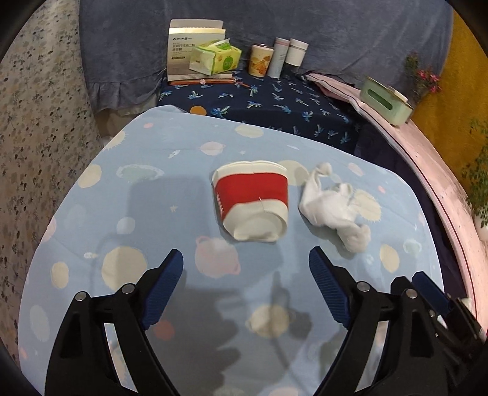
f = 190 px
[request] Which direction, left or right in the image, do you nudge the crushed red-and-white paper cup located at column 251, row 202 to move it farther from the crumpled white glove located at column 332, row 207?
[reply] left
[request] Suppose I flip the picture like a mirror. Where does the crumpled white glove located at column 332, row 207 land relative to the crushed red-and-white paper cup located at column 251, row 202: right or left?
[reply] left
